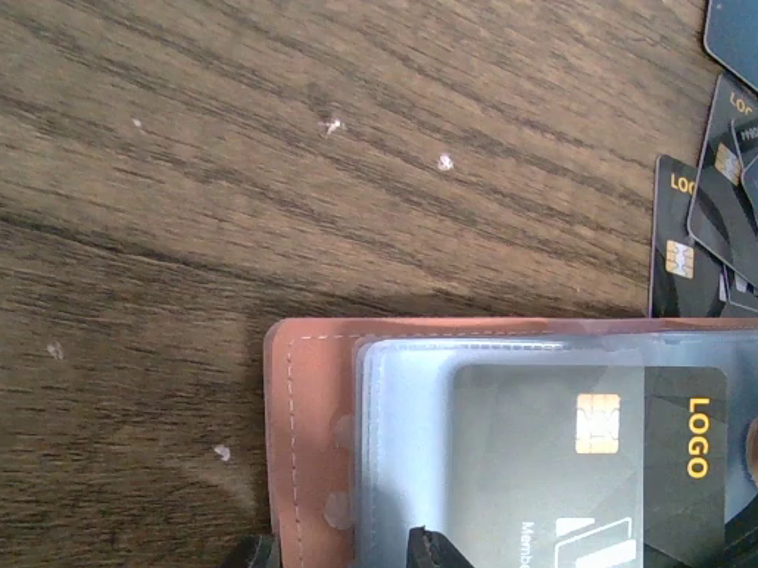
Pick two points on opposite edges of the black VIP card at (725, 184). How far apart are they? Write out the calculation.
True size ≈ 5.4 cm
Edges: (719, 78), (730, 266)
Apparent size = √((730 − 719)² + (266 − 78)²) = 188 px
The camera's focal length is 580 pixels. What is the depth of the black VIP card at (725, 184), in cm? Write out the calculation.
Distance from the camera = focal length × true size ÷ apparent size = 580 × 5.4 ÷ 188 = 16.7 cm
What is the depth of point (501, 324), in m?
0.114
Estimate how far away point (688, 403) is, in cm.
11.6
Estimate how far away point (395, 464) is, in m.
0.100
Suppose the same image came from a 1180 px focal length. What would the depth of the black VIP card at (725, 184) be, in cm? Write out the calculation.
Distance from the camera = focal length × true size ÷ apparent size = 1180 × 5.4 ÷ 188 = 33.9 cm
